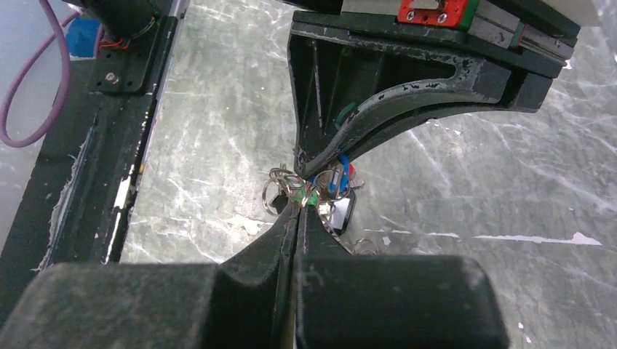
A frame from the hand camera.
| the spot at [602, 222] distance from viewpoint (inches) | 11 |
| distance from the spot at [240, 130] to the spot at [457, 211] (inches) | 9 |
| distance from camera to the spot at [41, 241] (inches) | 12 |
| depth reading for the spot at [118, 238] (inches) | 12 |
